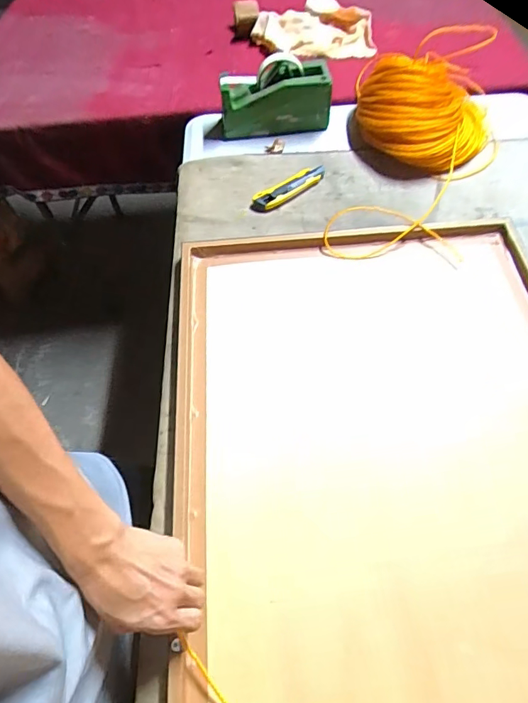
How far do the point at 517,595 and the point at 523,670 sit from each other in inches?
2.60

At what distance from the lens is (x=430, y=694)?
42.0 centimetres

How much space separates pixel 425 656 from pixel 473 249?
546 millimetres

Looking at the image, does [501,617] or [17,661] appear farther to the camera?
[501,617]

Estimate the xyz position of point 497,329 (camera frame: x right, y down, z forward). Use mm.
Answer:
(355, -33, 688)

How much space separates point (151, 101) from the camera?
3.148 feet

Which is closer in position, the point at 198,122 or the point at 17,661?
the point at 17,661

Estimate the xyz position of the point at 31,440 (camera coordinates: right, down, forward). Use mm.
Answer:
(-179, 68, 348)

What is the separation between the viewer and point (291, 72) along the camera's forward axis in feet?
2.72

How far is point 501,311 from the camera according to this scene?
2.279ft

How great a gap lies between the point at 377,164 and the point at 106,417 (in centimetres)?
113.1

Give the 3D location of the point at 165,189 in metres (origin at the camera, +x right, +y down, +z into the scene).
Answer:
(-0.240, -0.393, 1.097)

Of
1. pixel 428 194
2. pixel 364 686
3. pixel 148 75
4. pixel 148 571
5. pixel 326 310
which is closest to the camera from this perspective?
pixel 148 571

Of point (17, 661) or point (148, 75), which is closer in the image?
point (17, 661)

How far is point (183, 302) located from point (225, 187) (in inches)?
10.33

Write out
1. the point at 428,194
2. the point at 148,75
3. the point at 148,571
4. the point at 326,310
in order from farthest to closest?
the point at 148,75 → the point at 428,194 → the point at 326,310 → the point at 148,571

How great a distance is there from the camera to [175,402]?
596mm

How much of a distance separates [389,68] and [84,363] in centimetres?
128.1

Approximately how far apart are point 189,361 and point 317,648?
0.36 m

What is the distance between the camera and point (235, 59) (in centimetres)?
105.6

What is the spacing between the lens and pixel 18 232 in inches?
69.04

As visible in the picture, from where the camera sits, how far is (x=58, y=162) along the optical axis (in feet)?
3.37

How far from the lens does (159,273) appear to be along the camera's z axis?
189.6cm
